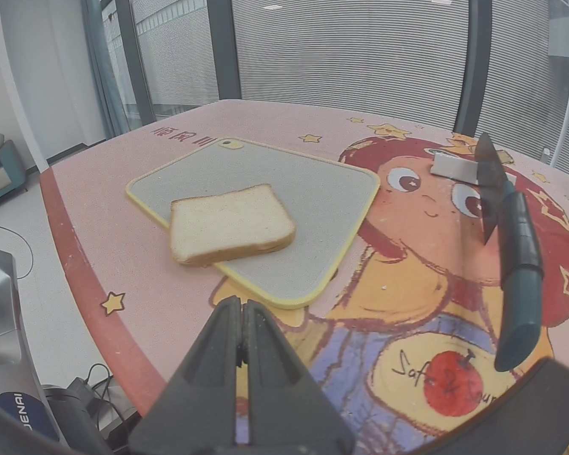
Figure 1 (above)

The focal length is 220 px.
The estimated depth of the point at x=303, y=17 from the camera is ninety centimetres.
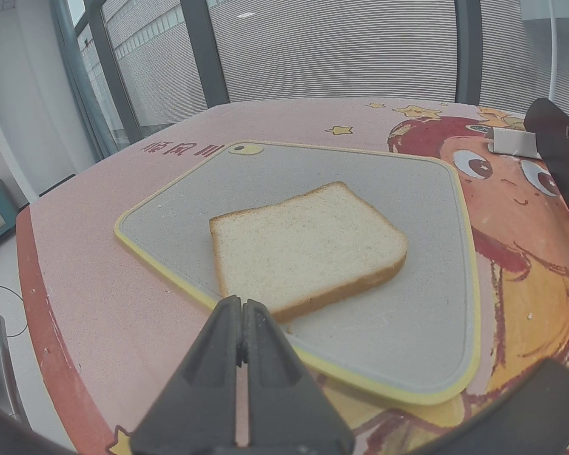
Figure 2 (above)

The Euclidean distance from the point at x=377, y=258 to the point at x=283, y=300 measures five centimetres.
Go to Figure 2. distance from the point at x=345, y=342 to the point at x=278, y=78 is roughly one hundred forty centimetres
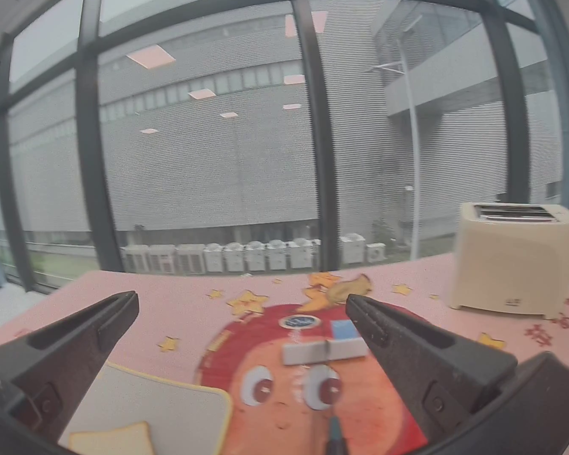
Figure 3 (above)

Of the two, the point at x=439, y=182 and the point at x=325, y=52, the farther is the point at x=439, y=182.
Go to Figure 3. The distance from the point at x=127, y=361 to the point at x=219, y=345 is fourteen centimetres.
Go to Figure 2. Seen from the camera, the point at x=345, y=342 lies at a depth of nine centimetres.
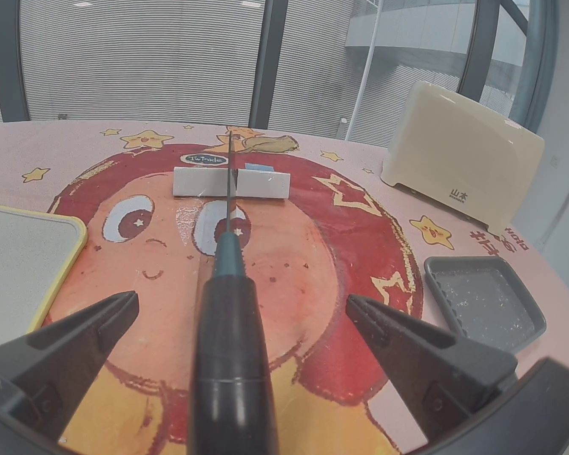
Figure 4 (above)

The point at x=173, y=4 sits fifty-four centimetres from the camera.
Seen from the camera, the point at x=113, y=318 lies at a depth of seven centimetres.
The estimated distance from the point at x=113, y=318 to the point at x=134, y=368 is four centimetres.
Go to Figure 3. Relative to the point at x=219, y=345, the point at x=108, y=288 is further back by eleven centimetres.
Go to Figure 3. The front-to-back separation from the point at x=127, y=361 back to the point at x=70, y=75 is fifty-nine centimetres.
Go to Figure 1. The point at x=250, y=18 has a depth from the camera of one hundred one centimetres.
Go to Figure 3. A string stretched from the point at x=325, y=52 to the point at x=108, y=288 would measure one hundred thirty-six centimetres.
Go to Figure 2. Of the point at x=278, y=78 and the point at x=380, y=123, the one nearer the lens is the point at x=380, y=123.
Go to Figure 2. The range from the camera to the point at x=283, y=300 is ten centimetres.
